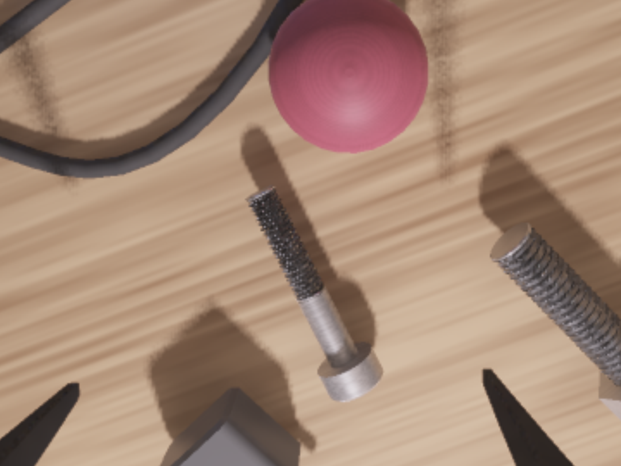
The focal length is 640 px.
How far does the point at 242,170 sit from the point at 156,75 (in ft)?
0.12

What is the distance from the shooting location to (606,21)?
184 millimetres

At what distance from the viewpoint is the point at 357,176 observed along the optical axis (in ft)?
0.65

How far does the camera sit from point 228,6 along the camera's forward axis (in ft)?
0.62

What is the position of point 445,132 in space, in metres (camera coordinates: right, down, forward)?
(0.042, -0.031, 0.194)

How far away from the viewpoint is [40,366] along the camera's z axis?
219mm

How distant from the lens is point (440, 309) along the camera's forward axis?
20.8 cm

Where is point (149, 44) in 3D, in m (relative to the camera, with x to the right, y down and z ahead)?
(-0.048, -0.056, 0.192)

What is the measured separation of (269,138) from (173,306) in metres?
0.06

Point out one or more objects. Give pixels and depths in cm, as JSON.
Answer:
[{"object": "bolt", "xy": [345, 359], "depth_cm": 19.8}, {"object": "ball", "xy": [349, 71], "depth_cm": 15.0}]

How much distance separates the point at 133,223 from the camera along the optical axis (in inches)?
8.10

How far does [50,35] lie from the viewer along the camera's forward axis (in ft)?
0.63

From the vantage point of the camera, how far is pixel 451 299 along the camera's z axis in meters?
0.21
